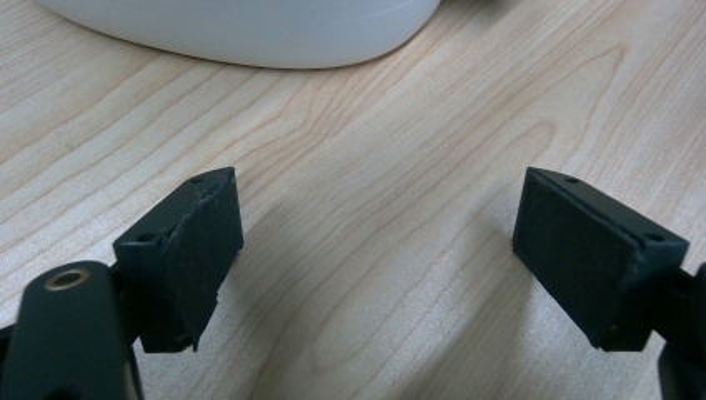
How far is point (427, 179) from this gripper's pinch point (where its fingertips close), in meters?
0.016

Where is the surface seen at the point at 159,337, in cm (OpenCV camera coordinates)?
(-3.6, 2.5, 6.6)

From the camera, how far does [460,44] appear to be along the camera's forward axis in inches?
5.37

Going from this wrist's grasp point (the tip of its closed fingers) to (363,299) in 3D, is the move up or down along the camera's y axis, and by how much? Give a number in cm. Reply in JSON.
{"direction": "down", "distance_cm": 2.5}

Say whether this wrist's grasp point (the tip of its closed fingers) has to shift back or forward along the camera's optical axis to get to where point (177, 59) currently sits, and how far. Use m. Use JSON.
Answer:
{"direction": "forward", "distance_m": 0.020}

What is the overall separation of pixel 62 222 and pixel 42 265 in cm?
1.3

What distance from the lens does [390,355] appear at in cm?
9.1

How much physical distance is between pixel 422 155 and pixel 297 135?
0.041 m

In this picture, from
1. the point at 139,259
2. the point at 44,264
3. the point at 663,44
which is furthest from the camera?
the point at 663,44

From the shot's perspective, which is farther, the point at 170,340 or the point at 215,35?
the point at 215,35

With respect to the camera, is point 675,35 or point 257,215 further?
point 675,35

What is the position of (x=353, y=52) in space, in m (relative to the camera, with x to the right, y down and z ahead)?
(0.000, -0.051, 0.123)

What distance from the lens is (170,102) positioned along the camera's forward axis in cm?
12.4

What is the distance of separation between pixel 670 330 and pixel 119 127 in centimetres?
15.1

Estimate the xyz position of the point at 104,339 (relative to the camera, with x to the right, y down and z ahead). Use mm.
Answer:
(-34, 19, 49)

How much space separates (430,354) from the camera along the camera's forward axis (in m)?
0.092

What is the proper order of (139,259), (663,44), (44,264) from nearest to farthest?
(139,259)
(44,264)
(663,44)

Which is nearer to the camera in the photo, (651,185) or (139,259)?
(139,259)

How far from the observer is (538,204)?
3.24 inches

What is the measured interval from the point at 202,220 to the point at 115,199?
5.5cm

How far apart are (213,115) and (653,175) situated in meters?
0.144

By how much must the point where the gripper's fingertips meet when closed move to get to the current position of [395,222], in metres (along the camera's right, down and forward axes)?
(0.003, 0.005, -0.005)

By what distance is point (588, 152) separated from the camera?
0.385ft

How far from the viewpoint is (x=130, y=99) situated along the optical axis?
0.124 meters

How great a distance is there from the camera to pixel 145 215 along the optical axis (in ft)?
0.224

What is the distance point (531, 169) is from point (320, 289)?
0.062 metres

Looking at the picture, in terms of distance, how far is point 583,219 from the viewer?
2.75 inches
